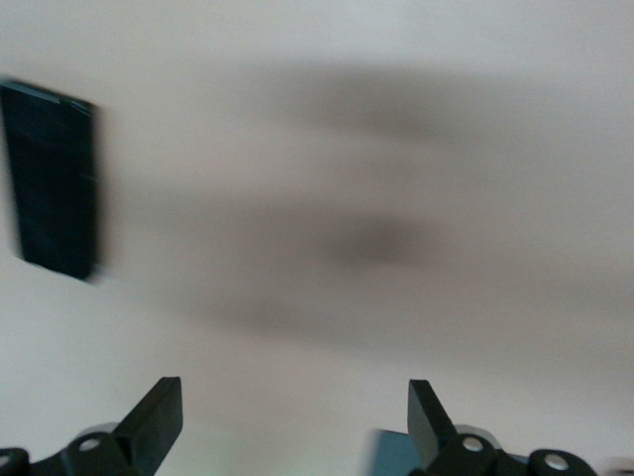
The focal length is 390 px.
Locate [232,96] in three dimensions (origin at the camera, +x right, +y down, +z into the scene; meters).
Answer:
(-0.058, -0.096, 0.252)

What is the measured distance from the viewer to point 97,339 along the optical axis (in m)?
0.39

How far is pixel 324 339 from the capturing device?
1.128ft

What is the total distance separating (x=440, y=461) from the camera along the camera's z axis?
96 millimetres

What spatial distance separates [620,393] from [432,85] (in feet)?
1.00

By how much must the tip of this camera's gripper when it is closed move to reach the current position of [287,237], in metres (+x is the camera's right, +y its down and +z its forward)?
(-0.015, -0.066, 0.133)

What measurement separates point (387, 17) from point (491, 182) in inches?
4.81

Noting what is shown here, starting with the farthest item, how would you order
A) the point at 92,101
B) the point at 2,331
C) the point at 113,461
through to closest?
the point at 2,331 → the point at 92,101 → the point at 113,461

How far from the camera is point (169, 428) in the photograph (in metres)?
0.14

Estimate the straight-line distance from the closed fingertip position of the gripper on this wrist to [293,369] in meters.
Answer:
0.21

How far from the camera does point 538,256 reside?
27.5 cm

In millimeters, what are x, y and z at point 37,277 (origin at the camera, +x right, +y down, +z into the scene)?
(-268, 33, 361)

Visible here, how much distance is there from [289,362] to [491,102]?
27.4cm

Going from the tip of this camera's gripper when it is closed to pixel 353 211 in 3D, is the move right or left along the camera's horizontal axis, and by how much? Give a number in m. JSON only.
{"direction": "right", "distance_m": 0.034}

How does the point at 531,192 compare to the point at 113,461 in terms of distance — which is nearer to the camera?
the point at 113,461

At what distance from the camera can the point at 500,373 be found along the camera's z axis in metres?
0.33

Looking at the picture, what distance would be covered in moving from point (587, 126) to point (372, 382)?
0.869 ft

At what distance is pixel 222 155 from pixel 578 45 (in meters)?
0.23

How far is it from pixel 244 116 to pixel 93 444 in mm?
208

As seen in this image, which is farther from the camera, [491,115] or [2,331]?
[2,331]

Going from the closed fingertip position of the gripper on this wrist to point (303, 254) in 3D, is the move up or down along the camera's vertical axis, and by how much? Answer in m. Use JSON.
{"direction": "up", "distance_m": 0.053}

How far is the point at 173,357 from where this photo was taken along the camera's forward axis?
0.39 metres

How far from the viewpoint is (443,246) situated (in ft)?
0.93

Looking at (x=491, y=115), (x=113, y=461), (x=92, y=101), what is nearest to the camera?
(x=113, y=461)

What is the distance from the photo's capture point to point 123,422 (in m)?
0.12

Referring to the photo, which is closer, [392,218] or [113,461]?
[113,461]

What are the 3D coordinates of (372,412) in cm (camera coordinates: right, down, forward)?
(5.3, 16.9, 38.0)
